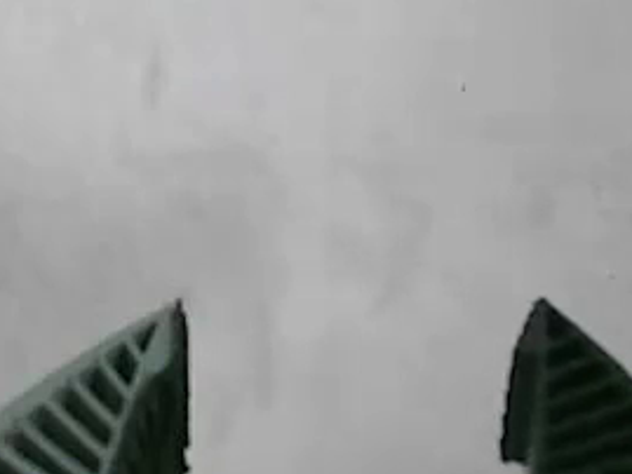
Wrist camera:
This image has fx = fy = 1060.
Operator: So is the spot at (276, 374) further from the camera than 10 inches, would you say? True or false?
Robot: false
Operator: So is the spot at (452, 263) further from the camera than 4 inches, would you say? True or false?
Robot: true
Operator: So is the spot at (306, 430) further from the camera than 10 inches, would you say? True or false?
Robot: false
Operator: So is the spot at (55, 106) further from the camera than 5 inches, would you say? True or false?
Robot: true
Operator: So is the spot at (590, 390) further from the camera than 2 inches, would you say? True or false?
Robot: true
Operator: So is the spot at (567, 418) further from the camera than 2.5 inches, would you say? True or false?
Robot: true
Operator: How far away from the viewer does the spot at (513, 254) sit, in inches? Just the number.
Robot: 7.2
